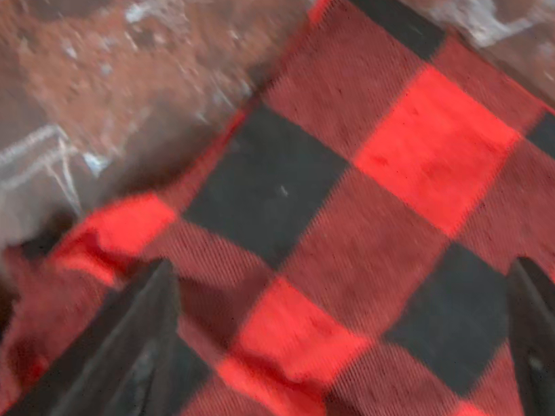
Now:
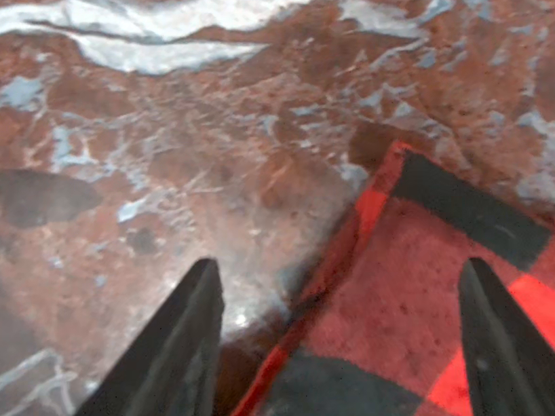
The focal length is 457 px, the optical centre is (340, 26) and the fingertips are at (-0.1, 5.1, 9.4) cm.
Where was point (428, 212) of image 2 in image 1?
[363, 13]
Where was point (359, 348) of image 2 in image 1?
[306, 114]
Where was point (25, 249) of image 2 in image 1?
[45, 40]
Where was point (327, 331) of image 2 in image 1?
[282, 92]
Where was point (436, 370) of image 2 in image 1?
[361, 141]
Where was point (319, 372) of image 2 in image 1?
[273, 129]
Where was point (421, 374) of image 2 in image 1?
[350, 144]
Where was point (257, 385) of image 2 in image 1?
[223, 137]
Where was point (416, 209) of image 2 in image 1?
[354, 9]
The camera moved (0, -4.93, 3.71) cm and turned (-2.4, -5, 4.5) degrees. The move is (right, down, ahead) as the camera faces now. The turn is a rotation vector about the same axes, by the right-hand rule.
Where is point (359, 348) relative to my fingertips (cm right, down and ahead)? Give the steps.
Match in image 1: (306, 114)
Lens distortion: small
Without the rotation = (306, 114) rotated by (2.4, 5, -4.5) degrees = (352, 95)
Parallax in y = 95 - 348 = -253 px
Pixels from centre = 95 - 26 = 69 px
Depth = (focal length × move down - pixels from centre × move ahead) / parallax = (457 × (-4.93) - 69 × 3.71) / (-253) = (-2253.01 - 255.99) / (-253) = -2509 / (-253) = 9.9 cm
Right of the camera ≈ 0.4 cm
Down from the camera ≈ 6.5 cm
Offset = (right, down, depth) - fingertips = (0.4, 6.5, 9.9) - (-0.1, 5.1, 9.4) = (0.5, 1.4, 0.5) cm
Would closing now pinch that exact spot? maybe
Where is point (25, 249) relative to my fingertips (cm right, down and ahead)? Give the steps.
Match in image 1: (45, 40)
Lens distortion: small
Without the rotation = (45, 40) rotated by (2.4, 5, -4.5) degrees = (100, 41)
Parallax in y = 41 - 249 = -208 px
Pixels from centre = 41 - 26 = 15 px
Depth = (focal length × move down - pixels from centre × move ahead) / parallax = (457 × (-4.93) - 15 × 3.71) / (-208) = (-2253.01 - 55.65) / (-208) = -2308.66 / (-208) = 11.1 cm
Right of the camera ≈ -7.7 cm
Down from the camera ≈ 5.1 cm
Offset = (right, down, depth) - fingertips = (-7.7, 5.1, 11.1) - (-0.1, 5.1, 9.4) = (-7.6, 0.0, 1.7) cm
Would closing now pinch that exact spot? no
